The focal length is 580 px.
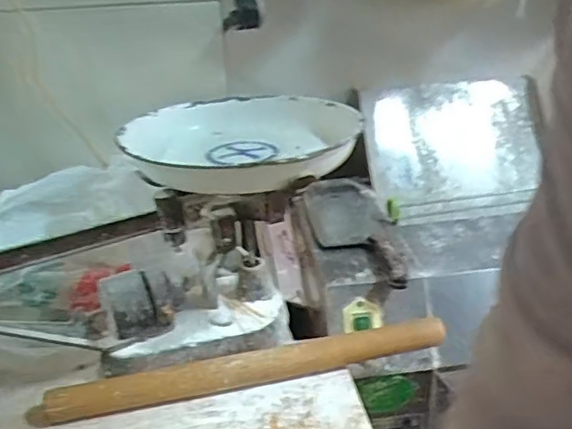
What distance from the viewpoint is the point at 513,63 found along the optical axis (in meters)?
1.092

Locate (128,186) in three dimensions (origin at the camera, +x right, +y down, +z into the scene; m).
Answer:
(-0.196, -0.035, 0.724)

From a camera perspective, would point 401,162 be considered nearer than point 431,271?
No

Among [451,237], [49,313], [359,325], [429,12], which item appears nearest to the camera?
[49,313]

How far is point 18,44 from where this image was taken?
26.30 inches

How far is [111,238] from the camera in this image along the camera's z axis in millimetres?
614

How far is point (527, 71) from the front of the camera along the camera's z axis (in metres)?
1.097

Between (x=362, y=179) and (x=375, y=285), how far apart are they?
30.7cm

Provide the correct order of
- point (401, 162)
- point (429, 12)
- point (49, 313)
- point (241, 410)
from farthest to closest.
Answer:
point (429, 12)
point (401, 162)
point (49, 313)
point (241, 410)

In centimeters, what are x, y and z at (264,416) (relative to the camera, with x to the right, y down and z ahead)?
(-2.3, 21.3, 61.4)

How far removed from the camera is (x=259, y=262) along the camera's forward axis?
2.360 feet

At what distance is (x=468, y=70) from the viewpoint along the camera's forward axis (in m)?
1.080

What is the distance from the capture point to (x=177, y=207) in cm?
63.3

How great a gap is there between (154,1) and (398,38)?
61.5 centimetres

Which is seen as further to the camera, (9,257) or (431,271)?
(431,271)

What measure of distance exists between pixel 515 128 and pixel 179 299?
74.1 centimetres

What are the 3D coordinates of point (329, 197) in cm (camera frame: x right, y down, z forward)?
(7.3, -2.9, 98.4)

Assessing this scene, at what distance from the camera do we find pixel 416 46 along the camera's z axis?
4.074 ft

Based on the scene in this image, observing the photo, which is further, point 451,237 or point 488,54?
point 488,54

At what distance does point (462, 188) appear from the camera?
40.39 inches

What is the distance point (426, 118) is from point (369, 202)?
0.208 metres

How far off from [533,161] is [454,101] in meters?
0.175

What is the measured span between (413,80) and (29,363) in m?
0.780
